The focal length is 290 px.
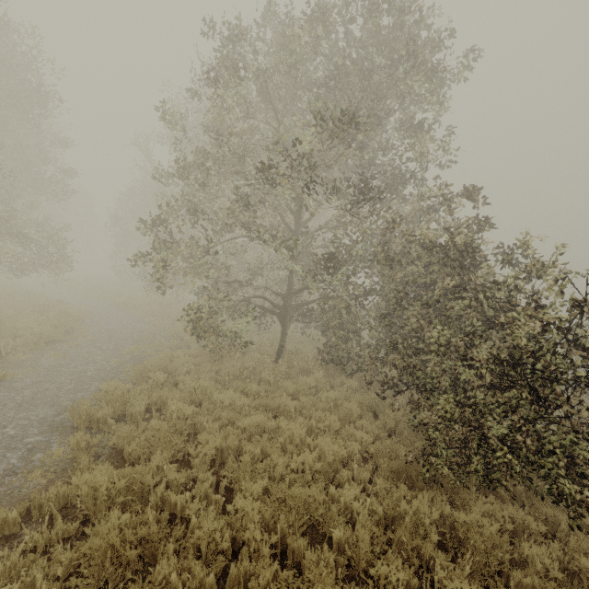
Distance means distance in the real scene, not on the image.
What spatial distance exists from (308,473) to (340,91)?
956cm

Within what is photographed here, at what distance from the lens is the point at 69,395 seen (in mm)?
7340

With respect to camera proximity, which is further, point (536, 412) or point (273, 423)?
point (273, 423)

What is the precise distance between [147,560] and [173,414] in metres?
2.91

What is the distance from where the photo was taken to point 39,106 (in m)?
13.8

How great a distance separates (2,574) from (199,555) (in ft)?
6.61

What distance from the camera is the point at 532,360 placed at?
12.7ft

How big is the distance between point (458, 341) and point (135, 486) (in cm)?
597

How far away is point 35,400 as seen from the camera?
6859mm

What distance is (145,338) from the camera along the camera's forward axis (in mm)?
13328

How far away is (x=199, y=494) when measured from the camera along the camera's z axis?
448cm

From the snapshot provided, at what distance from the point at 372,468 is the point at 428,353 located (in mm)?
2781

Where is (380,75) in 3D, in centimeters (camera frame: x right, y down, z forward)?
(245, -622, 838)

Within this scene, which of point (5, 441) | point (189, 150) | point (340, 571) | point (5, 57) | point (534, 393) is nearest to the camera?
point (340, 571)

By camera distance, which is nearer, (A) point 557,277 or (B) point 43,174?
(A) point 557,277

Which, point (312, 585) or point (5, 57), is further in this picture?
point (5, 57)

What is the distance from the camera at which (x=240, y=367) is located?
9656 mm

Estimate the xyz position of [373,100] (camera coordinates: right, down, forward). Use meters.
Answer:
(2.07, -5.10, 7.75)

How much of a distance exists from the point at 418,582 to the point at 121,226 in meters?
30.9

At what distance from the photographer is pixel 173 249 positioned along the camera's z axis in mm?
9844

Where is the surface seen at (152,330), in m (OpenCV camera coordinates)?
(-7.23, 1.85, 14.98)

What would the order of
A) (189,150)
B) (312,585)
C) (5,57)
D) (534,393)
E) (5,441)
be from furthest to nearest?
(189,150)
(5,57)
(5,441)
(534,393)
(312,585)

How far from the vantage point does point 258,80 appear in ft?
26.3
